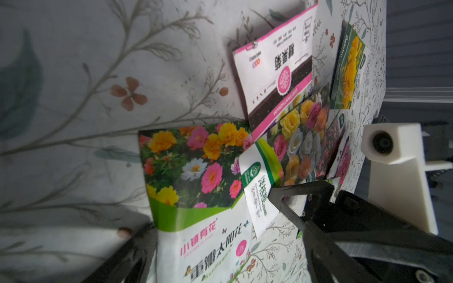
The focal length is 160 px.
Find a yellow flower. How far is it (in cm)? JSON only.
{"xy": [162, 140], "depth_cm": 8.9}
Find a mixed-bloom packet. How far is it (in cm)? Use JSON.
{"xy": [189, 157], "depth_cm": 10.1}
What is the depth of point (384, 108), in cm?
67.6
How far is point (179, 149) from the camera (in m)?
0.10
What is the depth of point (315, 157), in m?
0.25
